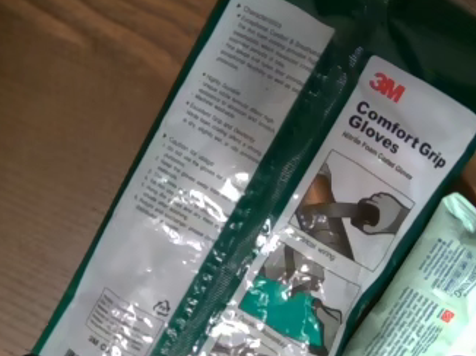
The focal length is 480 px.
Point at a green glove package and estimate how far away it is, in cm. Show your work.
Pixel: (349, 76)
Endpoints: (136, 160), (370, 300)
Size in the image = √((370 − 136)² + (300 − 160)²) = 273 px
Real size ≈ 12.9 cm
Distance from the camera = focal length × real size / size in the image = 480 × 12.9 / 273 = 22.7 cm
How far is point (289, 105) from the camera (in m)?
0.213
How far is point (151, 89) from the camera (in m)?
0.231
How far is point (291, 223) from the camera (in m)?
0.217
